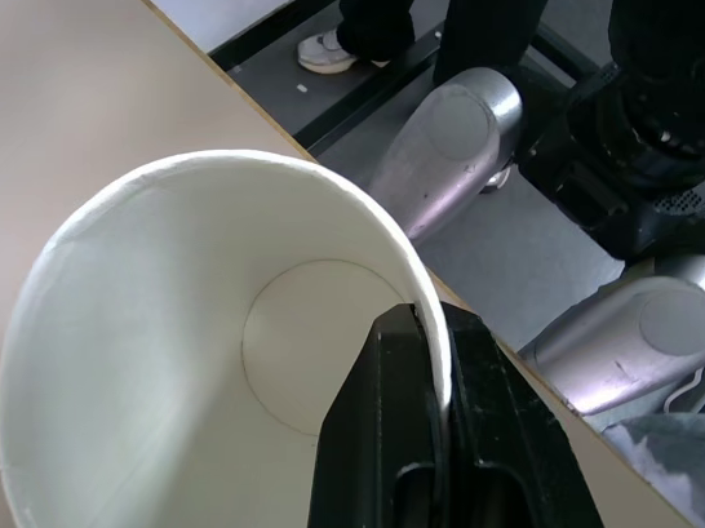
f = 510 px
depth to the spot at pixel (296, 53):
43.0 in
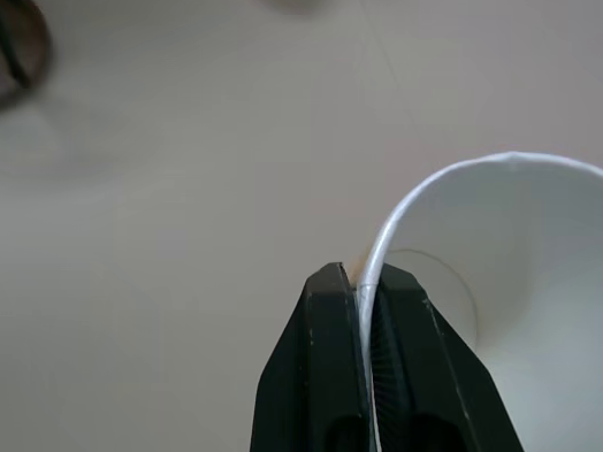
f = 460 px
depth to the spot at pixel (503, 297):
5.2 in
